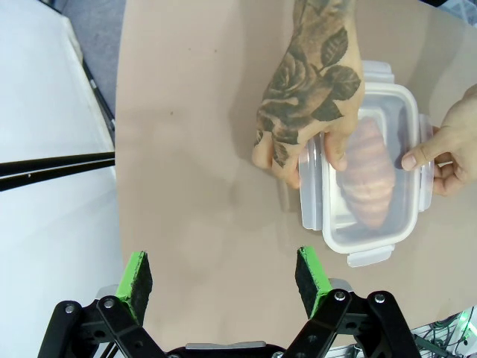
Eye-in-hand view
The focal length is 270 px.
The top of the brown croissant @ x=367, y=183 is 0.048 meters above the table.
